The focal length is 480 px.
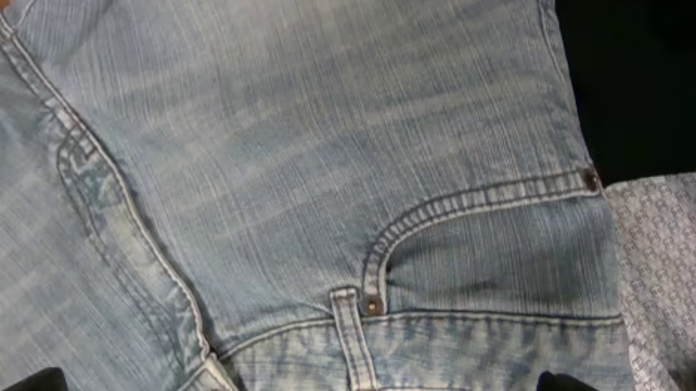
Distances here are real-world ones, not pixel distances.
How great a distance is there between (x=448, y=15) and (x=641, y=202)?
0.463 feet

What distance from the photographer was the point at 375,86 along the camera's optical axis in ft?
0.805

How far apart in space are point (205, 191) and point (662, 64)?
24.3cm

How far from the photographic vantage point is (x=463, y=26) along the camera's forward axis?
0.247 metres

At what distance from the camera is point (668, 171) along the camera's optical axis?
25.6cm

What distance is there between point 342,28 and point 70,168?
0.163 metres

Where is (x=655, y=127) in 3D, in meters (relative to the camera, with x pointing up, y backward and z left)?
(0.034, -0.255, -0.154)

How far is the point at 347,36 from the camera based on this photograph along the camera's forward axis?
0.248 meters

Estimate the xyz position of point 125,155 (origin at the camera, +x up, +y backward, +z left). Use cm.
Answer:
(2.2, -25.2, 12.0)

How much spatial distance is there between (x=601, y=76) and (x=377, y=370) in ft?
0.606

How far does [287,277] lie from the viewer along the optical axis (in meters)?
0.242

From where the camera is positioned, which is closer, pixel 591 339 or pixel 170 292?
pixel 591 339

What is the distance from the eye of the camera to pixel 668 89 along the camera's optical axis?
0.258m

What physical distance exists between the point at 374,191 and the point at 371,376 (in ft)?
0.297

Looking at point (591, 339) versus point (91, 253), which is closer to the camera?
point (591, 339)

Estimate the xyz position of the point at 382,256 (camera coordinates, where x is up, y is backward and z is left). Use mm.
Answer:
(-30, -237, -17)

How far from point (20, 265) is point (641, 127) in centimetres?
33.0

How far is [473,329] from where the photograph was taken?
231 millimetres

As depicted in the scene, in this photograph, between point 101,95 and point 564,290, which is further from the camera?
point 101,95

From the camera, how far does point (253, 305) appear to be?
245 mm

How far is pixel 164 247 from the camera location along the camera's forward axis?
9.78 inches
